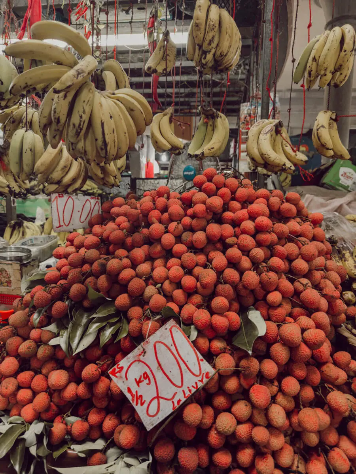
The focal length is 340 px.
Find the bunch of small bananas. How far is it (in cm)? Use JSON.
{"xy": [93, 118], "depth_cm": 59.3}
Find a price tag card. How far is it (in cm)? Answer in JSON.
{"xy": [161, 373], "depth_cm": 54.1}
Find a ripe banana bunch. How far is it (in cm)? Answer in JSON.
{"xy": [272, 147], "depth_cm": 85.5}
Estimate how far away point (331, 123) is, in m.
0.894
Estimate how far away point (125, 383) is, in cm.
54.1
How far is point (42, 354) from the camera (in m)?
0.600
